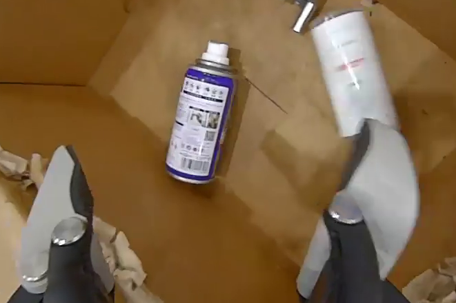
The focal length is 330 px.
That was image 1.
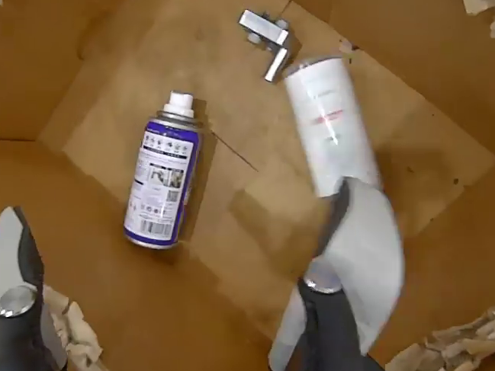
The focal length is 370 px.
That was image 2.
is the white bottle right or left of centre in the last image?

right

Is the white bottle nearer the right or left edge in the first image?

right

